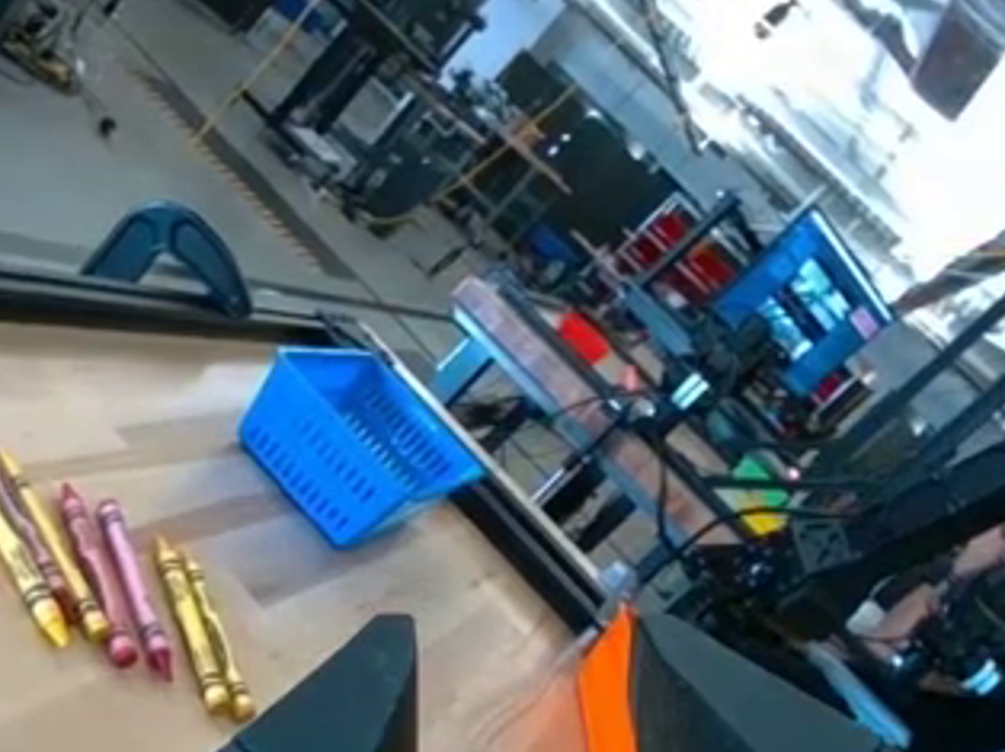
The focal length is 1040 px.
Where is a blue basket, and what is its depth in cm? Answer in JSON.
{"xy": [366, 459], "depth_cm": 54.8}
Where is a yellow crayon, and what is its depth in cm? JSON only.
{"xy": [33, 590], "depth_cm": 35.4}
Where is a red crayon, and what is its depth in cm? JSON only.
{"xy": [97, 571], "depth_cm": 38.8}
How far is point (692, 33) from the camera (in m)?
4.186
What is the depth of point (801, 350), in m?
2.820
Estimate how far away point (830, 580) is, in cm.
69.3
